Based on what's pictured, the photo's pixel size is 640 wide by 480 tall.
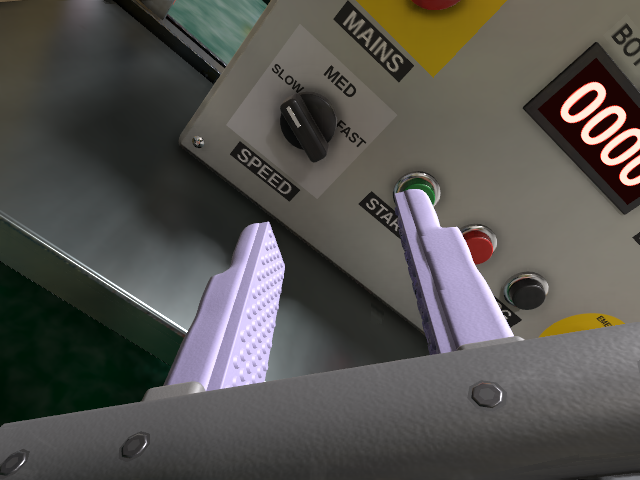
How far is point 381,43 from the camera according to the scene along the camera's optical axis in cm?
23.9

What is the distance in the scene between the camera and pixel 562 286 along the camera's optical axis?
30.5cm

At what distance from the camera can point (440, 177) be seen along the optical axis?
0.901ft

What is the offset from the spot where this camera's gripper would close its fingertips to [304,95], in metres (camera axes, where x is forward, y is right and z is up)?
(0.097, -0.015, 0.080)

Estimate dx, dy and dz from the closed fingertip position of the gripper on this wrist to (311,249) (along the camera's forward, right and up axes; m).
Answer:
(0.168, -0.012, -0.010)

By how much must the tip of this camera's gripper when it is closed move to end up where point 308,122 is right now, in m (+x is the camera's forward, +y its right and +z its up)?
(0.088, -0.012, 0.062)

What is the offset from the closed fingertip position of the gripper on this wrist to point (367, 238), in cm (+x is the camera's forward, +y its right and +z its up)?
(15.0, 2.7, -0.2)

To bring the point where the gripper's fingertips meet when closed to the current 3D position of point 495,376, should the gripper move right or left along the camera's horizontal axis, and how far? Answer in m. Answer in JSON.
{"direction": "right", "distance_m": 0.018}

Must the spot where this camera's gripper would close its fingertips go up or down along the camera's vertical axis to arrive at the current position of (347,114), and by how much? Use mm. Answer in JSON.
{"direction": "up", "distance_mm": 72}

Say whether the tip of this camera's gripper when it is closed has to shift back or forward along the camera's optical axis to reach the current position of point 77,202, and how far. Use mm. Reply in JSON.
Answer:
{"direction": "forward", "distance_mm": 50}

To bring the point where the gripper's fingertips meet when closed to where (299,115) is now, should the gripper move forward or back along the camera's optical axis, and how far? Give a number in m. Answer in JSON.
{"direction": "forward", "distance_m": 0.085}

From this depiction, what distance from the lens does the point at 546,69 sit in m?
0.237

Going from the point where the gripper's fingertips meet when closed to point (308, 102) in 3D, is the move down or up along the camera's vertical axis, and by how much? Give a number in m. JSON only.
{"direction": "up", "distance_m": 0.076}

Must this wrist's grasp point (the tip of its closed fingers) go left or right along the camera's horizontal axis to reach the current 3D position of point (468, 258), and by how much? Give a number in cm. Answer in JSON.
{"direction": "right", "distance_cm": 2.9}

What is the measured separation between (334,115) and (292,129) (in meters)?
0.029

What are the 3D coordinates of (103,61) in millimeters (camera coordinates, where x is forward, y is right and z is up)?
(298, -149, 123)

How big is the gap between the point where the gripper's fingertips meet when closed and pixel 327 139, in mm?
122

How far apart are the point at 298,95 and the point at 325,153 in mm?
36

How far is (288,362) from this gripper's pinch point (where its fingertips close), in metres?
0.103

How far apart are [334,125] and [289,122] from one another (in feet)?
0.100
